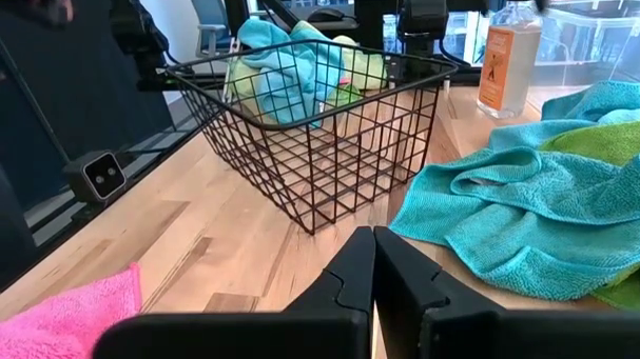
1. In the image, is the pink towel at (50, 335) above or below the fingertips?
below
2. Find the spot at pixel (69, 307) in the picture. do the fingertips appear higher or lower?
higher
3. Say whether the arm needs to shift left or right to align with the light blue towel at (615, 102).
right
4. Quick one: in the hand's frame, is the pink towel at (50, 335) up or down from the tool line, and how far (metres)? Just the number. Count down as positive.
0.121
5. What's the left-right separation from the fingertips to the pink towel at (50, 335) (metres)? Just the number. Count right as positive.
-0.209
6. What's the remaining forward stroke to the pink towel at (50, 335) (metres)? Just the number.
0.081
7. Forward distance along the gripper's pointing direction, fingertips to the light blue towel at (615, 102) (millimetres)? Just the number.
292
